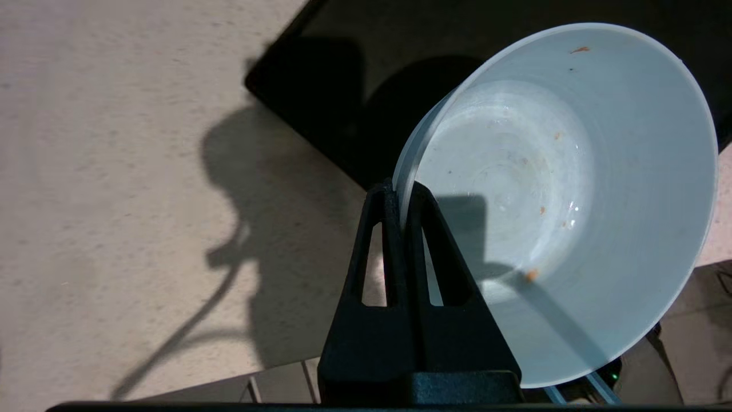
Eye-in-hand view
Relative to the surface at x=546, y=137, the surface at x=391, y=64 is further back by 69 millimetres.
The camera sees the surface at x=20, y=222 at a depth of 237 millimetres.
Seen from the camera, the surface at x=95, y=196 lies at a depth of 236 millimetres.
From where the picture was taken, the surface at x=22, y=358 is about 250 millimetres away.
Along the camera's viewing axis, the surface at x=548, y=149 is 160 millimetres out.
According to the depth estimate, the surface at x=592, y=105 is 143 millimetres from the camera.
